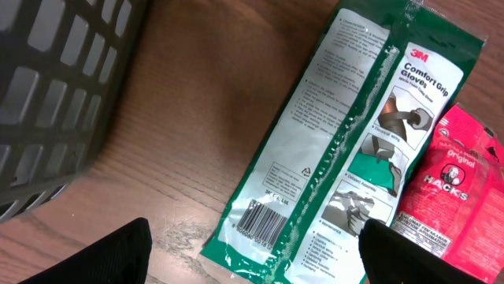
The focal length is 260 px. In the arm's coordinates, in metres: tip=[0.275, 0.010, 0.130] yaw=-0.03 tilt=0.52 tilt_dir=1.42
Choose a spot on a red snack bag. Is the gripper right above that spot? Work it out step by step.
Red snack bag: pixel (450, 213)
Going straight down, the gripper lands at: (241, 188)
Offset right in the image ≈ 0.175 m
Offset up in the image ≈ -0.016 m
Image right, in the arm's axes = (cos(yaw), sin(yaw)) = (cos(-0.03), sin(-0.03)) = (1.000, -0.030)
Image up, in the arm's axes = (-sin(yaw), cos(yaw)) = (0.030, 1.000)
Move = offset right × image right + offset up × image up = 0.175 × (1.000, -0.030) + (-0.016) × (0.030, 1.000) = (0.175, -0.021) m
Target = tip + move = (0.275, 0.010) + (0.175, -0.021) = (0.450, -0.011) m
Distance to move = √(0.175² + (-0.021)²) = 0.176 m
Lined up (within 0.02 m)? 0.176 ≥ 0.02, so no
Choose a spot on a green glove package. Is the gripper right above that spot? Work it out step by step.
Green glove package: pixel (392, 60)
Going straight down, the gripper lands at: (241, 188)
Offset right in the image ≈ 0.134 m
Offset up in the image ≈ 0.117 m
Image right, in the arm's axes = (cos(yaw), sin(yaw)) = (cos(-0.03), sin(-0.03)) = (1.000, -0.030)
Image up, in the arm's axes = (-sin(yaw), cos(yaw)) = (0.030, 1.000)
Move = offset right × image right + offset up × image up = 0.134 × (1.000, -0.030) + 0.117 × (0.030, 1.000) = (0.138, 0.113) m
Target = tip + move = (0.275, 0.010) + (0.138, 0.113) = (0.413, 0.123) m
Distance to move = √(0.138² + 0.113²) = 0.178 m
Lined up (within 0.02 m)? 0.178 ≥ 0.02, so no
